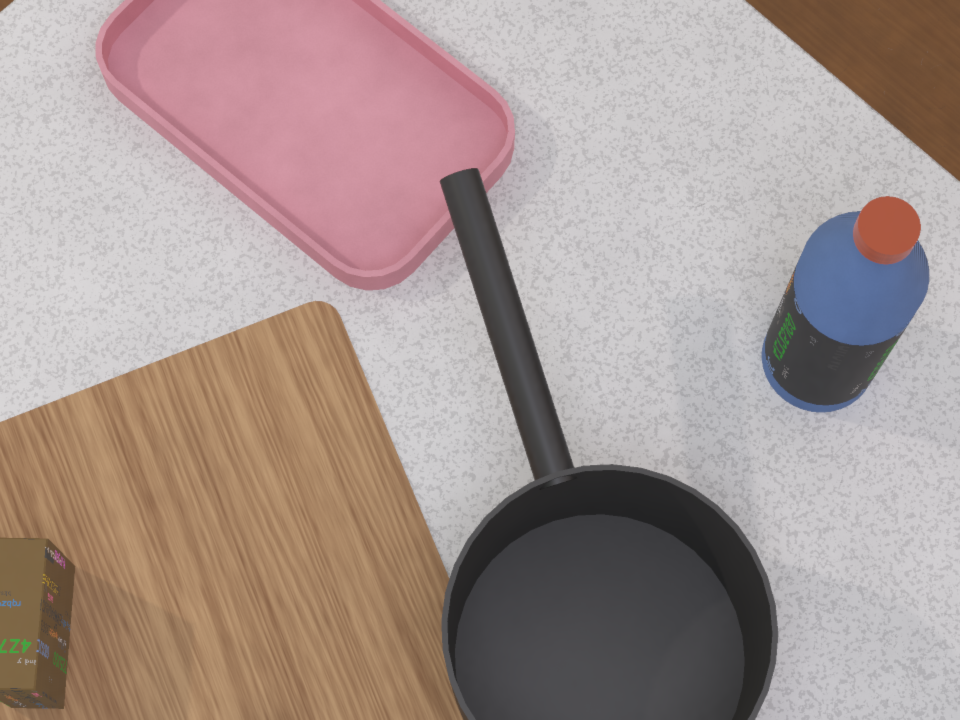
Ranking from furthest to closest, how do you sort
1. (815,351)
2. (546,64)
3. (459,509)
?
(546,64), (459,509), (815,351)

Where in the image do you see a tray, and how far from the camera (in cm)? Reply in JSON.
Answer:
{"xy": [314, 119], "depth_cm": 117.7}

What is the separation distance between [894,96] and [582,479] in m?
1.043

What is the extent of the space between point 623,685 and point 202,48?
45.8 cm

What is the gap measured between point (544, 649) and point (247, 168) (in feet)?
1.100

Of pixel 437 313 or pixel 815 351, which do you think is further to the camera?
pixel 437 313

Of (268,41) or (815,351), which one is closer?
(815,351)

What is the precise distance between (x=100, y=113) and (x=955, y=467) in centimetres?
54.4

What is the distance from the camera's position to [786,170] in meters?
1.169

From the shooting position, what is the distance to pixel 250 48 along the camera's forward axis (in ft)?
3.908

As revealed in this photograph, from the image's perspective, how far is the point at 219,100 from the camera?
1.181m

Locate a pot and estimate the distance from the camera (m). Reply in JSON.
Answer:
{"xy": [593, 562], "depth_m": 1.093}

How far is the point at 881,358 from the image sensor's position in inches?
41.15

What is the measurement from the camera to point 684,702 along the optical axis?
1069 millimetres

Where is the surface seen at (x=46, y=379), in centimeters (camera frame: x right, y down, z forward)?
(-25.0, 1.1, 113.1)

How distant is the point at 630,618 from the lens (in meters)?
1.083

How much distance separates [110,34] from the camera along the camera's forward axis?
118.1cm

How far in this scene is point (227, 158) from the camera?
1.169 m

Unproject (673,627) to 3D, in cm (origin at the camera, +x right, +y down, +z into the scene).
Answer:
(10.7, 14.7, 108.2)
